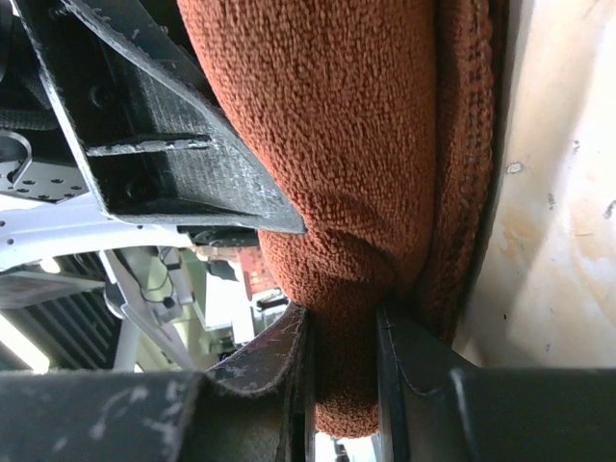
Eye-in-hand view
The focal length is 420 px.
### Does the brown towel located at (352, 81) lie closer than 10 centimetres to the tips of the claw?
Yes.

